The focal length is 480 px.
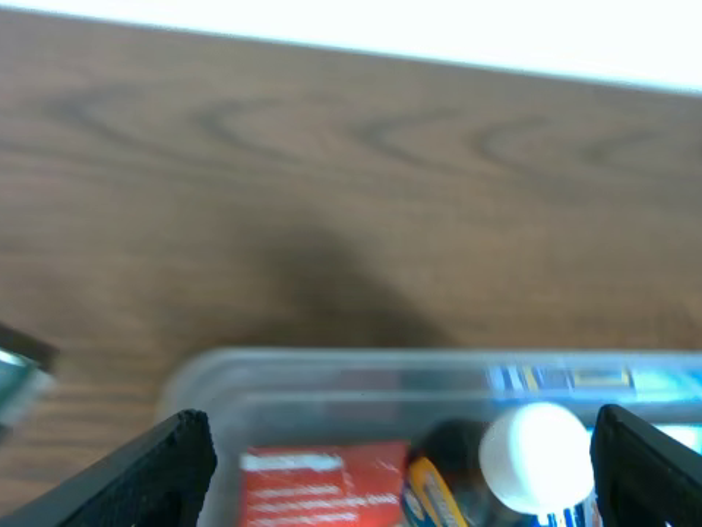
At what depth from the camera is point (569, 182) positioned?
0.36 meters

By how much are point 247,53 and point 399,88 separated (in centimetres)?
12.3

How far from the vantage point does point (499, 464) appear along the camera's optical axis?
0.14 meters

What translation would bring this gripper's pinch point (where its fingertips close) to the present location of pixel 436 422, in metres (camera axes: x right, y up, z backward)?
(0.028, -0.031, -0.097)

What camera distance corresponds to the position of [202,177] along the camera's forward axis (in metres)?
0.31

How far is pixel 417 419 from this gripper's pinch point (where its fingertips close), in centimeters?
10.5

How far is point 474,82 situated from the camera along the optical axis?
41.1 centimetres

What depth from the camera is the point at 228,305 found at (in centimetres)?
26.8

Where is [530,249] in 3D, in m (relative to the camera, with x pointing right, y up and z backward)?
(0.125, 0.010, -0.322)

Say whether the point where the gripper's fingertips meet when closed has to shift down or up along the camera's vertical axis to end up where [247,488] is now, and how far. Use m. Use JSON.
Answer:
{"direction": "down", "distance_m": 0.052}

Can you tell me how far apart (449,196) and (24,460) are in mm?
277

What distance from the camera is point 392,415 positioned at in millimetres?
188

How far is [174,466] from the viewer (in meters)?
0.08

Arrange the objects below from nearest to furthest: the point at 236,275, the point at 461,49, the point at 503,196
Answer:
the point at 236,275, the point at 503,196, the point at 461,49

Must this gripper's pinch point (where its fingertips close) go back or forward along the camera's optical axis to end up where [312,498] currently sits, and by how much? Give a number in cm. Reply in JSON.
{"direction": "forward", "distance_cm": 8.8}

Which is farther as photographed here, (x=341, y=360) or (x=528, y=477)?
(x=341, y=360)

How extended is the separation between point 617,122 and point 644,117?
3.6 cm

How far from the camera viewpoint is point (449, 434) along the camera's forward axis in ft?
0.59

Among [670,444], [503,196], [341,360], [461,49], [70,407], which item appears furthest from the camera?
[461,49]

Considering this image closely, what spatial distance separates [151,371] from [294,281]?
0.287 feet

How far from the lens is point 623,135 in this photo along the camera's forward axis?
409mm

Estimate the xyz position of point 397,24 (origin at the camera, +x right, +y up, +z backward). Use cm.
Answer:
(3.8, 19.5, -38.5)

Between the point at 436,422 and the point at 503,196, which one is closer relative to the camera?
the point at 436,422

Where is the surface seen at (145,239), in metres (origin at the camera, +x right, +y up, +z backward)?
(-0.117, 0.014, -0.282)

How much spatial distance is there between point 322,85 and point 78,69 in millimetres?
169

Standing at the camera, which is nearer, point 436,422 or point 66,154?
point 436,422

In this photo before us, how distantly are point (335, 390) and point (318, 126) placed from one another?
237mm
